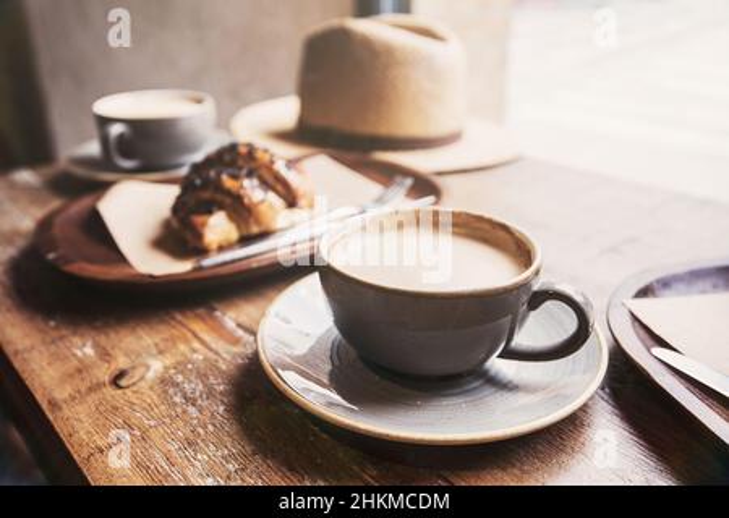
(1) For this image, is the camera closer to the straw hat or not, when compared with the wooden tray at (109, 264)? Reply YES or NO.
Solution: NO
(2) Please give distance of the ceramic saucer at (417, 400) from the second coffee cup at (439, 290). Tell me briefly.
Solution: approx 6 centimetres
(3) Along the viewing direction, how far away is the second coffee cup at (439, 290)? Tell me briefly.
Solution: Close to 56 centimetres.
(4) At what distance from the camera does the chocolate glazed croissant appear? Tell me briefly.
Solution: The depth is 75 centimetres.
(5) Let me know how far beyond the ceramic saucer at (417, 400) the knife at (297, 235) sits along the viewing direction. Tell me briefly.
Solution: 18 centimetres.
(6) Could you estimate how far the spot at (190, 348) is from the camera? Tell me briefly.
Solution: I'd estimate 65 centimetres.
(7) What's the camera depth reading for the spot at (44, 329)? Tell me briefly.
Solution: Maybe 68 centimetres.
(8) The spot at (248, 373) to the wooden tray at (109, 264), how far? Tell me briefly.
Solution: Roughly 15 centimetres.
